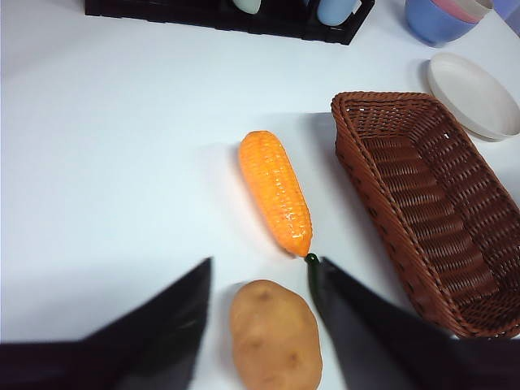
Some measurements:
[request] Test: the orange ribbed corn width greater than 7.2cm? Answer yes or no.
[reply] No
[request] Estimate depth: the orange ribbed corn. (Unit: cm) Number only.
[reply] 34.9
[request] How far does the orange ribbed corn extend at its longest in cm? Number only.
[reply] 13.2
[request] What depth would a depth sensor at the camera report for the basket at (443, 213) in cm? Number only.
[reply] 44.7
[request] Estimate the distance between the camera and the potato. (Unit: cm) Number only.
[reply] 23.8
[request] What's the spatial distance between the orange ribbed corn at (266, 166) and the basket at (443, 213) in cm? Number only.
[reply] 24.0
